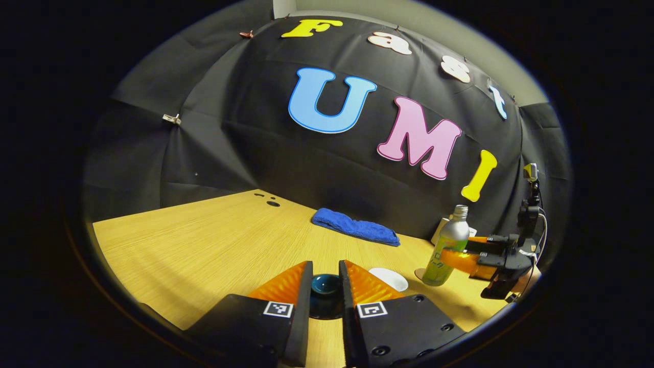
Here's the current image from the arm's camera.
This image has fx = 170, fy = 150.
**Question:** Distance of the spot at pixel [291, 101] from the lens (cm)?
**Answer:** 60.8

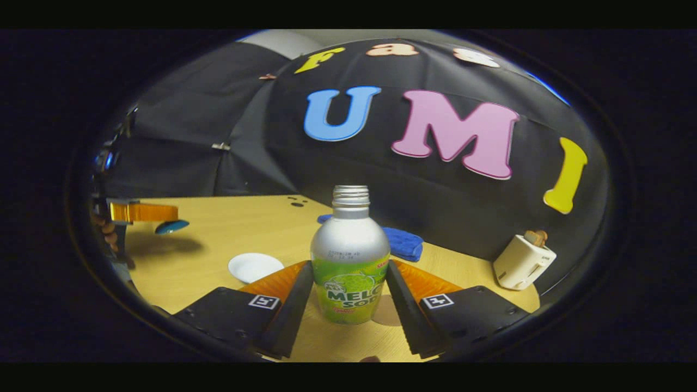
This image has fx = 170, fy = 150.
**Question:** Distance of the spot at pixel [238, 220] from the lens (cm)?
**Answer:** 38.1

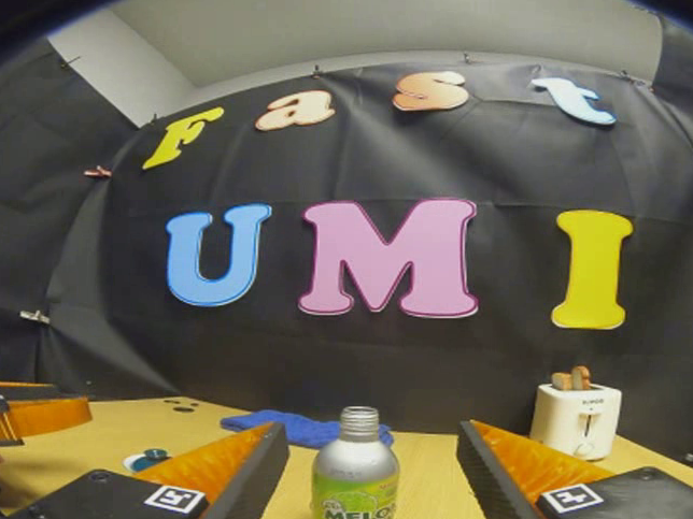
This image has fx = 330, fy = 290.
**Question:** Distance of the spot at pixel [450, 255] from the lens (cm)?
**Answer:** 60.1

